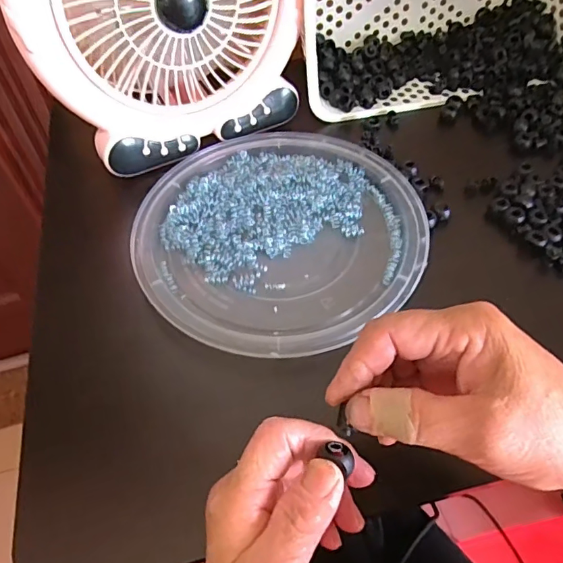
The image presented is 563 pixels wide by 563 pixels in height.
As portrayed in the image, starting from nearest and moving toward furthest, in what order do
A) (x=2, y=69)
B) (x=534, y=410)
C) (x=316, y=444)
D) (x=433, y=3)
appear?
(x=534, y=410), (x=316, y=444), (x=2, y=69), (x=433, y=3)

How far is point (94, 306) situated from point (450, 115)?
16.63 inches

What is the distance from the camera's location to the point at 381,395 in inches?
8.60

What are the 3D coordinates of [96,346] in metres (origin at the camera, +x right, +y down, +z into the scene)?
(-0.196, 0.069, 0.521)

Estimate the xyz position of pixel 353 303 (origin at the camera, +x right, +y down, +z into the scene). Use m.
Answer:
(0.056, 0.017, 0.380)

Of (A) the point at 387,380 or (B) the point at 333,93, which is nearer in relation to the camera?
(A) the point at 387,380

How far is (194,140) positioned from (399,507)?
0.431 meters

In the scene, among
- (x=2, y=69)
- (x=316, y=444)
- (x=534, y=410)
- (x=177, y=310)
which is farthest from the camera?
(x=2, y=69)

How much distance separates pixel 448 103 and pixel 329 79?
12.9 centimetres

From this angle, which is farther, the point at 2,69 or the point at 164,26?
the point at 2,69

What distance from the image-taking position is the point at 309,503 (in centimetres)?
21.2

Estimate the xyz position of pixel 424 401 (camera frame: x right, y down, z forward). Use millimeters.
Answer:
(61, 51, 208)

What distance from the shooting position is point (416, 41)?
58.2 cm

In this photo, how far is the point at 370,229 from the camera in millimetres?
418

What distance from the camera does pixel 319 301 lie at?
1.250 ft

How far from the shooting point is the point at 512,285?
1.662ft

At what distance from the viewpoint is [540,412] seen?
0.643ft

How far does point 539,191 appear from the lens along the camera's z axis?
433 mm

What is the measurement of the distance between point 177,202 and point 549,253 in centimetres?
31.4

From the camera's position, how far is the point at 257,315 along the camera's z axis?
1.216 feet

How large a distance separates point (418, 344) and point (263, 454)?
0.284ft

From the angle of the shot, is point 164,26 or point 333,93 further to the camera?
point 333,93

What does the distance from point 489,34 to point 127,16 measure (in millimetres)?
414
